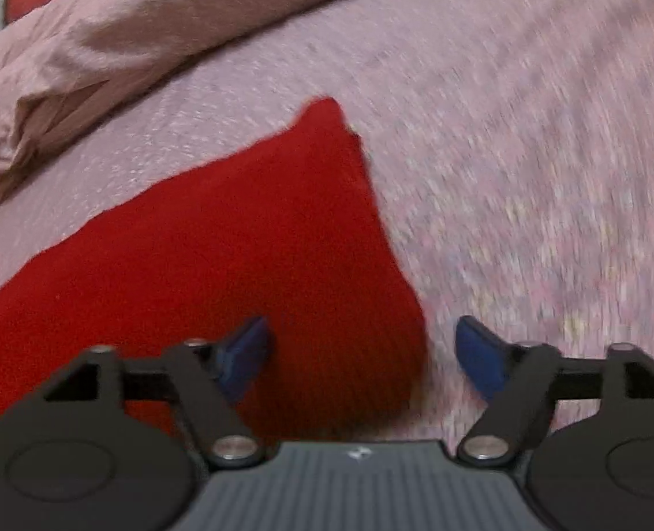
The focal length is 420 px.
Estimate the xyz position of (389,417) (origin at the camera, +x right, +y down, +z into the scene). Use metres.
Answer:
(0.022, 0.056, 0.149)

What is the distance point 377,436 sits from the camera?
144 mm

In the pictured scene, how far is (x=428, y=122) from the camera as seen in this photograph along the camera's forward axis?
10.66 inches

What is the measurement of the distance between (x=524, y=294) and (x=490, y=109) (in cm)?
14.5

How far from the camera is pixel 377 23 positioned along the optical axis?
434mm

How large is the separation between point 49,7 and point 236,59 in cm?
105.0

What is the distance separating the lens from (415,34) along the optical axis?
0.383 m

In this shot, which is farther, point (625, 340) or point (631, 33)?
point (631, 33)

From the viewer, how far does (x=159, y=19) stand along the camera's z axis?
1.673ft

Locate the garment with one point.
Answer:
(194, 268)

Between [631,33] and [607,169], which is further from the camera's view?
[631,33]

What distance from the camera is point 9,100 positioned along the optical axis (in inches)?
22.23

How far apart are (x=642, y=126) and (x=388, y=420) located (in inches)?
8.61

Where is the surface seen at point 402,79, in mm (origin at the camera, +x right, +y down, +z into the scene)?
(61, -152, 326)

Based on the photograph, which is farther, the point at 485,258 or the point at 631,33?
the point at 631,33

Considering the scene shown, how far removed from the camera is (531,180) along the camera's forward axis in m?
0.205

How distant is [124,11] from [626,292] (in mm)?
662

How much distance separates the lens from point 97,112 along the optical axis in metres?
0.568
